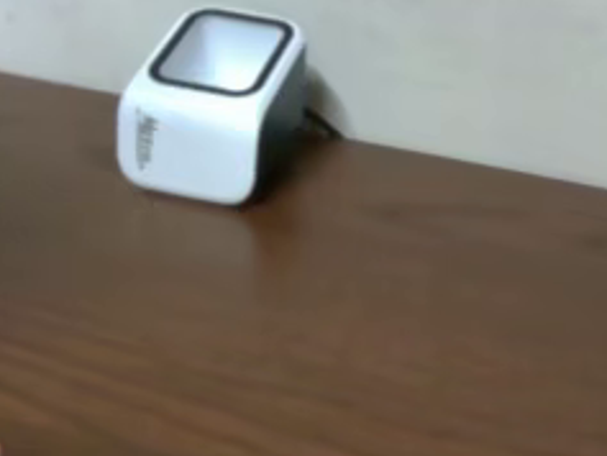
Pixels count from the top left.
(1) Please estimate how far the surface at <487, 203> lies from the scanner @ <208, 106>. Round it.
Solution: Roughly 18 cm.
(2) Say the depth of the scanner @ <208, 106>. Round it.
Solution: Roughly 49 cm.
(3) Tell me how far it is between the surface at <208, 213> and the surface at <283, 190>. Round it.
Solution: Roughly 5 cm.
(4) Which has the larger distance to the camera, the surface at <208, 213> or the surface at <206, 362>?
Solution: The surface at <208, 213>.
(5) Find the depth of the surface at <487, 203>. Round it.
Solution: Roughly 53 cm.
